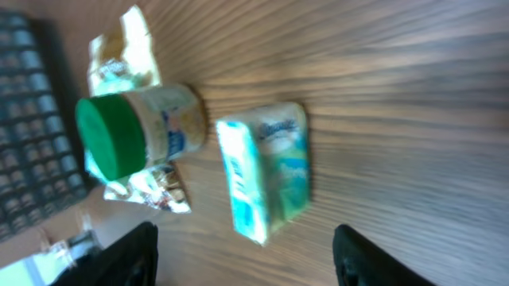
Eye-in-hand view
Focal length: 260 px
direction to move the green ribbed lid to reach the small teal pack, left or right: right
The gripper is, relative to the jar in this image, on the right.
